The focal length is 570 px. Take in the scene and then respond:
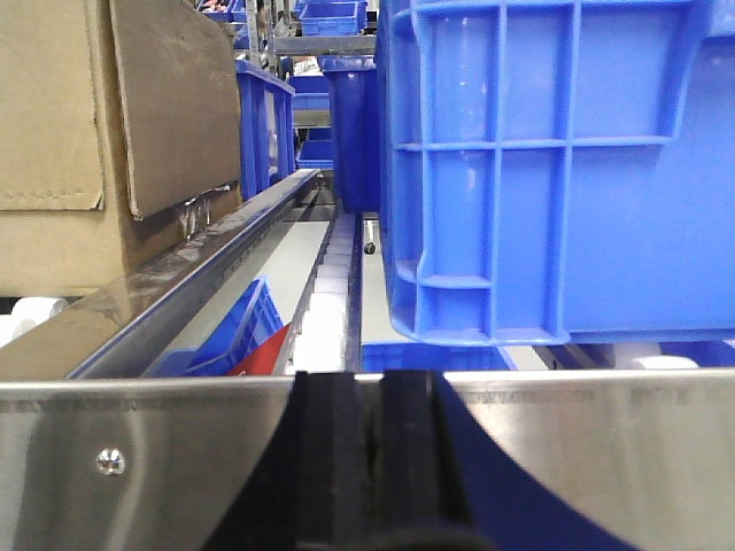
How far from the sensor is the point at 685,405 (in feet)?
0.605

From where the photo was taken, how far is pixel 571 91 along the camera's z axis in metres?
0.220

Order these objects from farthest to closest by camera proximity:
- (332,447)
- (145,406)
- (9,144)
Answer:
(9,144), (145,406), (332,447)

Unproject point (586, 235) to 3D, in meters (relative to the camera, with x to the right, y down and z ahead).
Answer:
(0.095, -0.008, 0.244)

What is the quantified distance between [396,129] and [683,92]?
0.114 m

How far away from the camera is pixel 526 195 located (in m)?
0.238

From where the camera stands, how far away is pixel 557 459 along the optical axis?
7.21 inches

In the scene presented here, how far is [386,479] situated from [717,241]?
225 millimetres

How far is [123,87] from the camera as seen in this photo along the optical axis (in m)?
0.325

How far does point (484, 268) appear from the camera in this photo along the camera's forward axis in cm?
24.8

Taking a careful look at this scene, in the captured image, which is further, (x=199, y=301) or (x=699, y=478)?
(x=199, y=301)

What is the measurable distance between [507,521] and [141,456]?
14.3 cm

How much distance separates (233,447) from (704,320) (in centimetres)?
21.0

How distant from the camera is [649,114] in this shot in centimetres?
22.5

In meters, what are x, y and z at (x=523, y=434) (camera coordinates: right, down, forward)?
(0.051, 0.059, 0.183)

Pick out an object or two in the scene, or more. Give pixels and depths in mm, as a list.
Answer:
- box (93,138): 318 mm
- rail (139,449): 177 mm
- large blue bin (563,172): 232 mm

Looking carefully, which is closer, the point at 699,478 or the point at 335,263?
the point at 699,478

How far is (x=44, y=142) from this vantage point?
315mm
